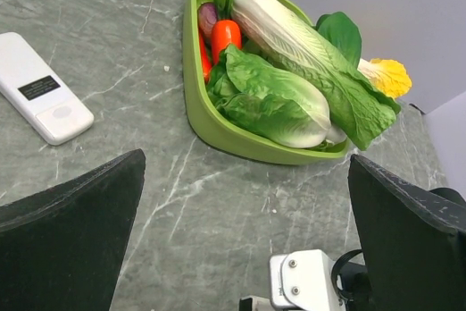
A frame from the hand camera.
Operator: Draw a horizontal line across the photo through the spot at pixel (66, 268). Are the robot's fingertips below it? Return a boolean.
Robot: false
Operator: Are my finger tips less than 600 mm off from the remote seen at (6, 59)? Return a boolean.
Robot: true
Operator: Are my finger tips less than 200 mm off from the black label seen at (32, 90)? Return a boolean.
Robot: false
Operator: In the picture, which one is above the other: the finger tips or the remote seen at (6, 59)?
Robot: the remote seen at (6, 59)
